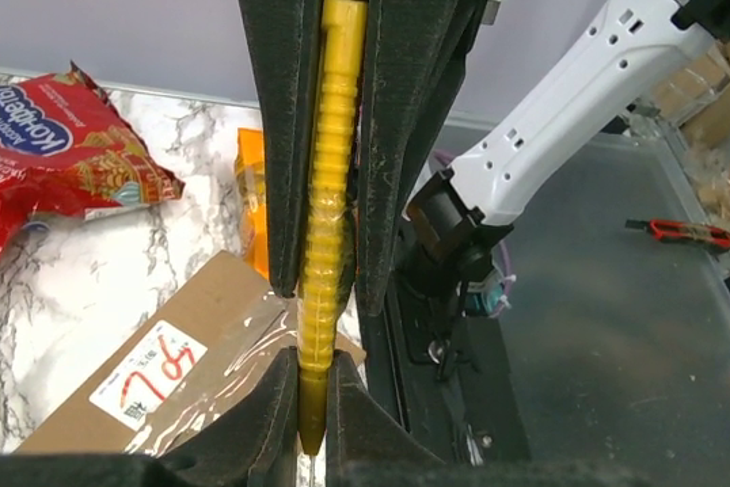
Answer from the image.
[request] how long the white printed label located at [152, 371] is?
[reply] about 7.5 centimeters
[request] Does the white printed label located at [152, 371] fit in 7 centimeters of space side to side? (yes/no)
[reply] yes
[request] Along the viewing direction, how far away is the white printed label located at [152, 371]?
[reply] about 37.0 centimeters
